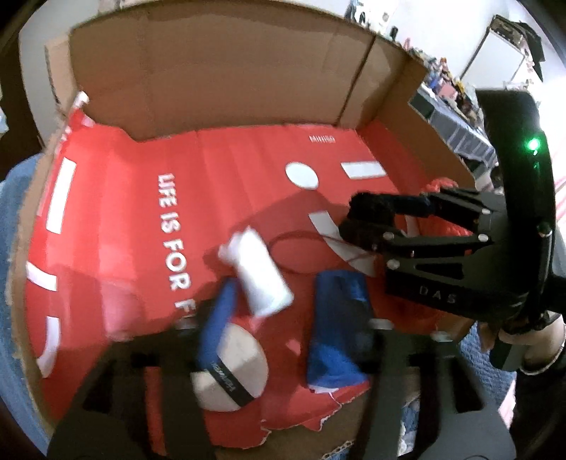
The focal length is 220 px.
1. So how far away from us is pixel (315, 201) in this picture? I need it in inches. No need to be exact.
The camera is 7 in from pixel (315, 201).
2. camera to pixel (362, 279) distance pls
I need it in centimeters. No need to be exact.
15 cm from the camera.
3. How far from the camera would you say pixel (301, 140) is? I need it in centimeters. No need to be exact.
22 cm.
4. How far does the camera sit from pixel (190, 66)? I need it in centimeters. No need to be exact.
The depth is 13 cm.
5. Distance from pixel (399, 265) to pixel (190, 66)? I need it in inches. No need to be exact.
Around 8 in.
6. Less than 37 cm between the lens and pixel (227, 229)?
Yes
